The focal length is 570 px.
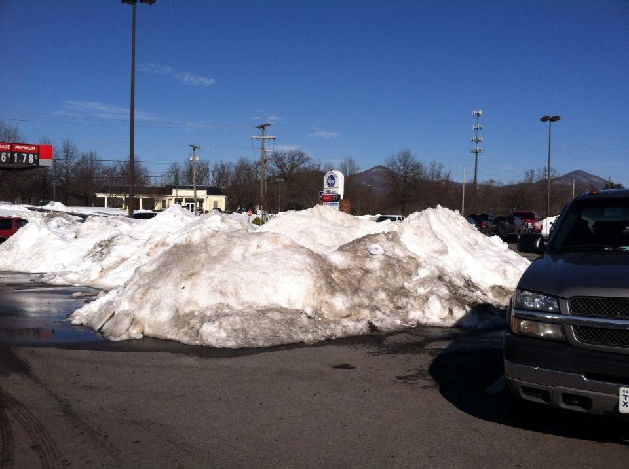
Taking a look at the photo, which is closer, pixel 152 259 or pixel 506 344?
pixel 506 344

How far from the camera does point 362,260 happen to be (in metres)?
10.4

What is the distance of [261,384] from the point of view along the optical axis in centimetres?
611

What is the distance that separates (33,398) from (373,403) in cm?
339

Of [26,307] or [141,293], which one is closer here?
[141,293]

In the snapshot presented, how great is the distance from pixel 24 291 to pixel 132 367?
8.17 m

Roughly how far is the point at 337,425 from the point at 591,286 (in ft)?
7.76

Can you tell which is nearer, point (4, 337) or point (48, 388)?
point (48, 388)

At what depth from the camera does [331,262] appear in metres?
10.2

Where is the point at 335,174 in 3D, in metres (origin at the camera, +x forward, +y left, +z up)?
(21.19, -0.77, 2.24)

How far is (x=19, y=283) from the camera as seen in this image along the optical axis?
600 inches

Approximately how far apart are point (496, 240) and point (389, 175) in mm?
65954

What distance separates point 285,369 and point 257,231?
476 centimetres

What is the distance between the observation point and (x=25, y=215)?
31.3 meters

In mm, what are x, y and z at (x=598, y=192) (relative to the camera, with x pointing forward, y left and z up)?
(5902, -2963, 441)

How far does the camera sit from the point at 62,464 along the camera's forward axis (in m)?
4.16

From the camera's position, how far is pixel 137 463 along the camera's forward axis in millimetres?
4184

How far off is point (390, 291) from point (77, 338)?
5.10 metres

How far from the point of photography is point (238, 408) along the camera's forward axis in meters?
5.36

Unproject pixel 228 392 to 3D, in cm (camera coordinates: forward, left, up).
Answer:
(588, 89, -164)

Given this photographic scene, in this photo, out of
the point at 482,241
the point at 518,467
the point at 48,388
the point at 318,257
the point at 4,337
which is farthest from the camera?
the point at 482,241

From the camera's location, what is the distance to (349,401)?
557cm

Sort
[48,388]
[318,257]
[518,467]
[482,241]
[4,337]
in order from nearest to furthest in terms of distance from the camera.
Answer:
[518,467], [48,388], [4,337], [318,257], [482,241]
